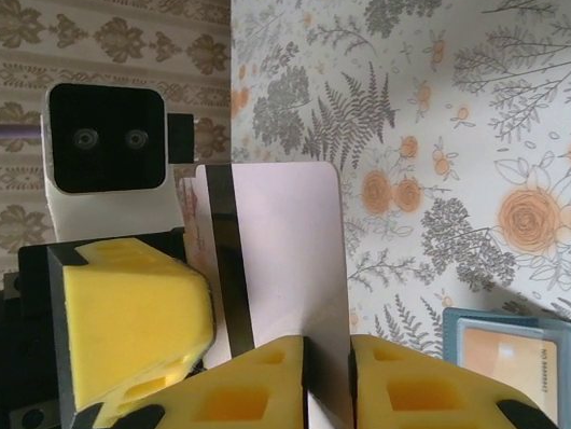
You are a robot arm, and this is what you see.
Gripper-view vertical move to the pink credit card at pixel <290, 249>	Up.
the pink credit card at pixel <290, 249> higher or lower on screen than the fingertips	Higher.
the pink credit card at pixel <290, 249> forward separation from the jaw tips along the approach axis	0.6 centimetres.
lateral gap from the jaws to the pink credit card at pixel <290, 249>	Left by 0.8 centimetres.
